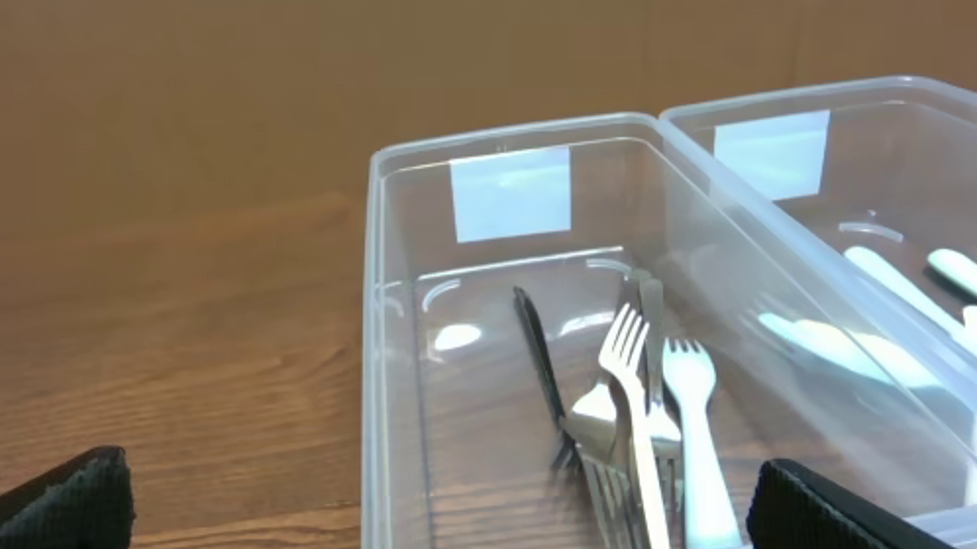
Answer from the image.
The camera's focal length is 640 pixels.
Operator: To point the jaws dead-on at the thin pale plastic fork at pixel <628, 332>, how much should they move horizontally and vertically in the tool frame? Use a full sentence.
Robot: The gripper should go 0.103 m to the right and 0.126 m down.
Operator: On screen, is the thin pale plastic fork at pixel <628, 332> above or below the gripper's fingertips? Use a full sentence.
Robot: The thin pale plastic fork at pixel <628, 332> appears above the gripper's fingertips in the image.
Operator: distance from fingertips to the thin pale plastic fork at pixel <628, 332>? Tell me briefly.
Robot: Distance is 0.285 m.
